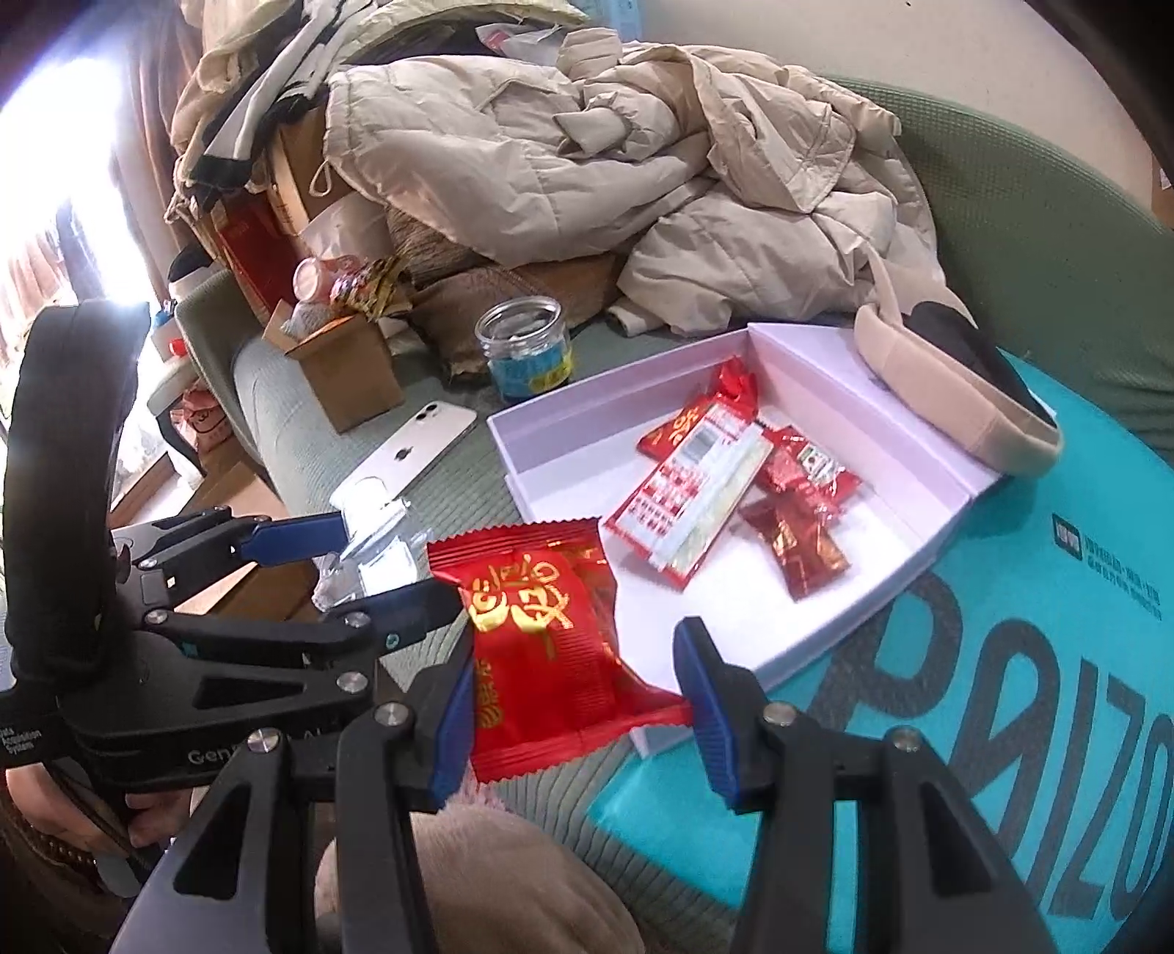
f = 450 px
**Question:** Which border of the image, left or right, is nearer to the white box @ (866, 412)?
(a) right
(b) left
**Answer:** (a)

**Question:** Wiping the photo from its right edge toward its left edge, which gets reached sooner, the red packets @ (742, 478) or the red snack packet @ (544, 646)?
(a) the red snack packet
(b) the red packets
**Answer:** (b)

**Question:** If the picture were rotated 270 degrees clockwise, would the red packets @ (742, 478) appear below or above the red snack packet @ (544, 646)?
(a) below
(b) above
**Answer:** (b)

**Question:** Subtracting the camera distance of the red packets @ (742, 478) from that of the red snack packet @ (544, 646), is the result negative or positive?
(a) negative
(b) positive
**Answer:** (a)

